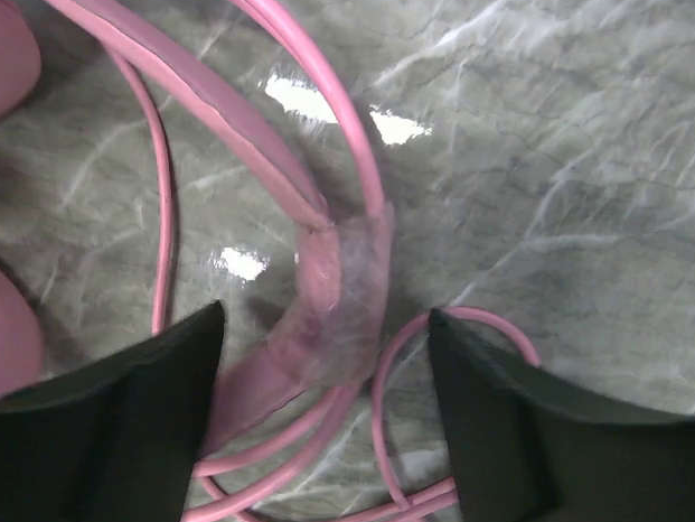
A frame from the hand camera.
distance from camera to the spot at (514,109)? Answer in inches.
about 5.4 inches
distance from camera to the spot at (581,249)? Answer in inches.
about 5.6 inches
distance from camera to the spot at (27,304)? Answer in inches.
about 7.2 inches
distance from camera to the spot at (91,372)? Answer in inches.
about 3.4 inches
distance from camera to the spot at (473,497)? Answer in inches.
about 3.8 inches
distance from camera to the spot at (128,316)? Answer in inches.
about 6.9 inches
